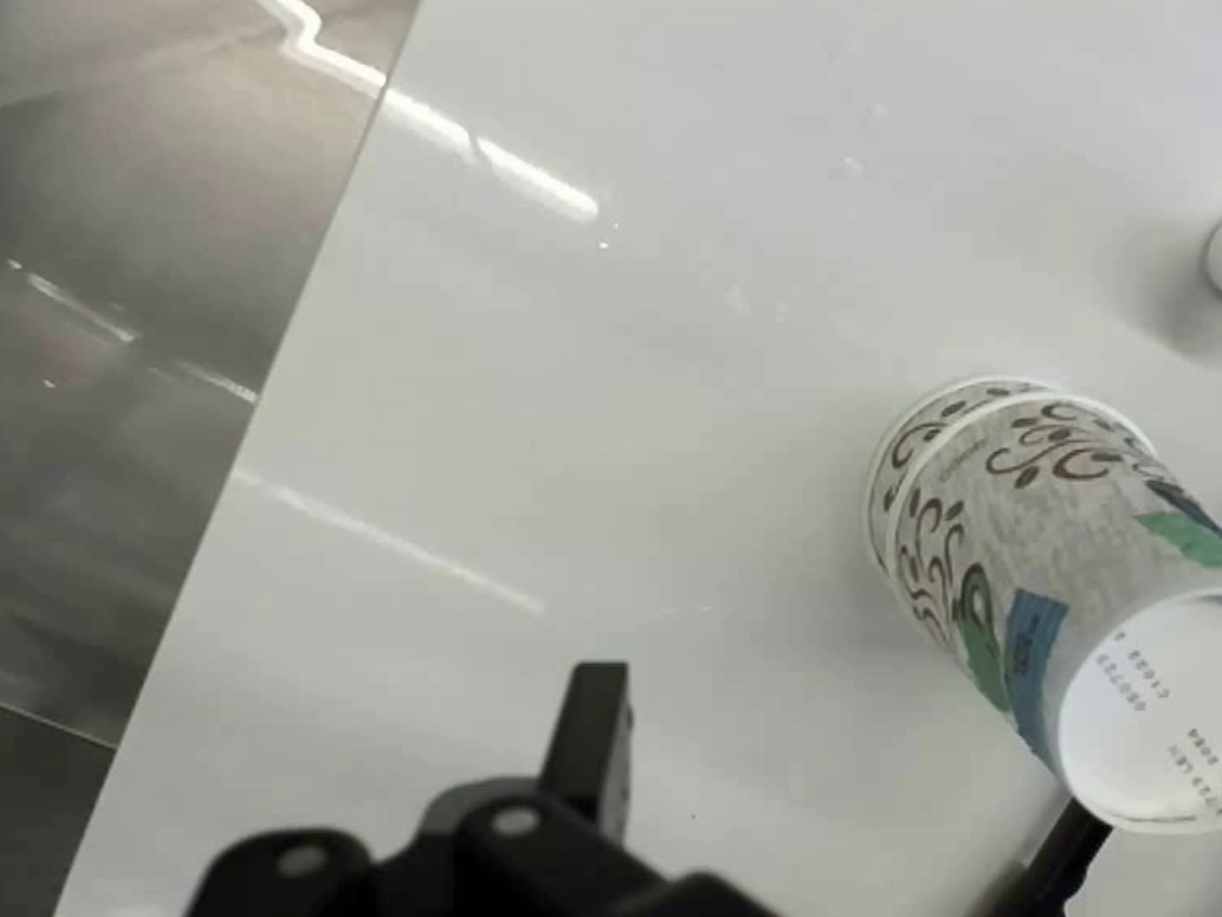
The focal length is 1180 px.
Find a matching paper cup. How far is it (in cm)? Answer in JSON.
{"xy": [903, 462], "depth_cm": 36.2}
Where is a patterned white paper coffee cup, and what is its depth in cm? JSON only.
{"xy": [1087, 554], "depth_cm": 26.6}
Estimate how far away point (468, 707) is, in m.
0.399
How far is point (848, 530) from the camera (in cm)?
38.6
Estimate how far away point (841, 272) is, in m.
0.355
